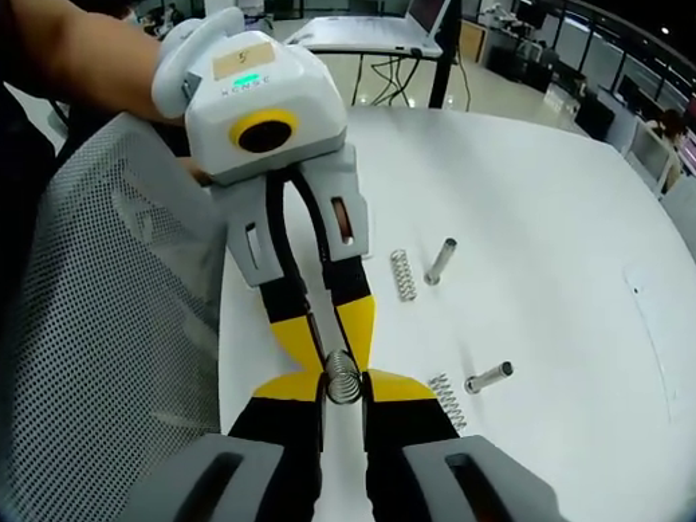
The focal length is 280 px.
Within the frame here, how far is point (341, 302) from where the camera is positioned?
0.150 metres

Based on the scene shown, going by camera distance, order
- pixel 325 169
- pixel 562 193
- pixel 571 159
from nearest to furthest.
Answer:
pixel 325 169
pixel 562 193
pixel 571 159

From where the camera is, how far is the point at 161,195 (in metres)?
0.227

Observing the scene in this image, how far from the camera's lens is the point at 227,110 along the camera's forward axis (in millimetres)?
83

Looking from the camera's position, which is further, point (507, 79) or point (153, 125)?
point (507, 79)

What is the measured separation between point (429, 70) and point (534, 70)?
246.0 centimetres

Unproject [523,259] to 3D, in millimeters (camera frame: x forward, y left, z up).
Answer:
(305, -218, -1)

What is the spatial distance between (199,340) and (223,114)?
23.8cm

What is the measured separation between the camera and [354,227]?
149 millimetres

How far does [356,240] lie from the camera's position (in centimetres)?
15.0

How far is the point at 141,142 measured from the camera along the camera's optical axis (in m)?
0.191

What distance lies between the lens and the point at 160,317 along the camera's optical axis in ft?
0.687

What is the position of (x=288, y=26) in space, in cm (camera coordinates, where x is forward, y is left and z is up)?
(387.5, 104.5, 436.4)

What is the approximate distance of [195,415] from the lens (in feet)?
0.679

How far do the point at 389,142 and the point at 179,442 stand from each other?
0.478 meters

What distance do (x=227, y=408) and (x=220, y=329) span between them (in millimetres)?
74

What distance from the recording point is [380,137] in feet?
1.426

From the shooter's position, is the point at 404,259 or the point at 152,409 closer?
the point at 152,409

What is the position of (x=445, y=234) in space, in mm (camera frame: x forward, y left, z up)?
(318, -115, 31)

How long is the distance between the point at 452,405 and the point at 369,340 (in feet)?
0.388

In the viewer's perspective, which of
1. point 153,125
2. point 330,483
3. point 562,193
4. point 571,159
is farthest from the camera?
point 571,159

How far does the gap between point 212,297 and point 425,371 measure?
9.11 inches

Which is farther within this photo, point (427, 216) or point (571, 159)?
point (571, 159)
